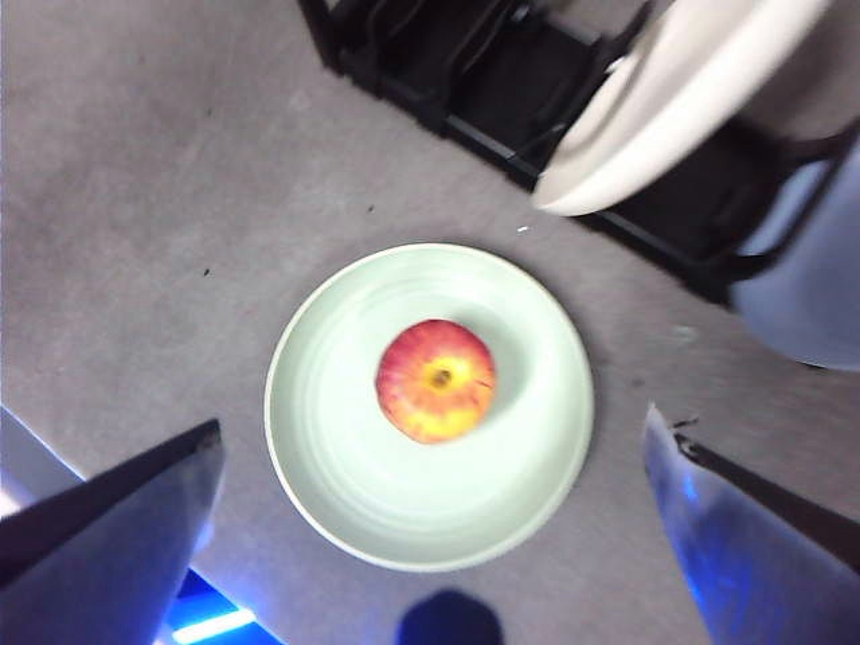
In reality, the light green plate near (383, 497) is 199 millimetres wide.
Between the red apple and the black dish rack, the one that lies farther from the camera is the black dish rack.
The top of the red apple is 70 millimetres above the table.
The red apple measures 66 millimetres across.
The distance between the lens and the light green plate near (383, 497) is 377 millimetres.
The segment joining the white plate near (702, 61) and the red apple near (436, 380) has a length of 194 millimetres.
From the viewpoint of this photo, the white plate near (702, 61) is 238 millimetres away.
